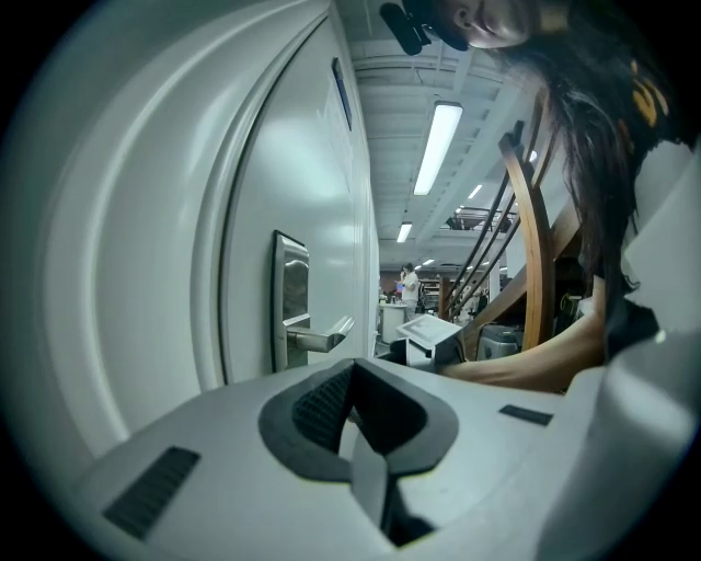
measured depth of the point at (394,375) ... 8.2 cm
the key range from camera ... key not visible
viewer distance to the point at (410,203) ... 260.4 cm
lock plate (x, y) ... (289,295)
